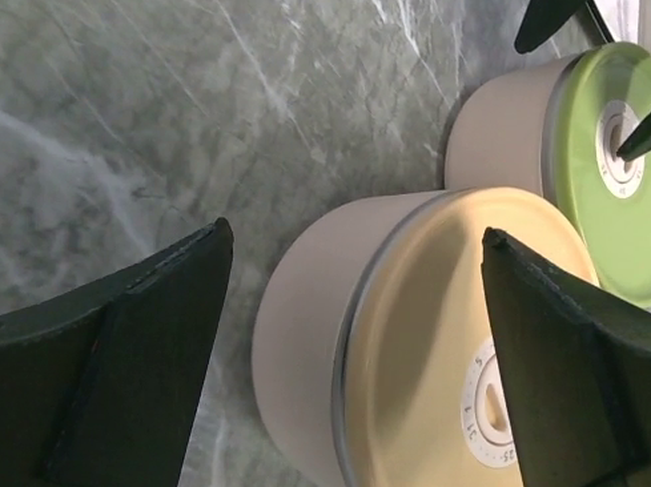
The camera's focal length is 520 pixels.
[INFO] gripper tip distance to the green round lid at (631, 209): 14 cm
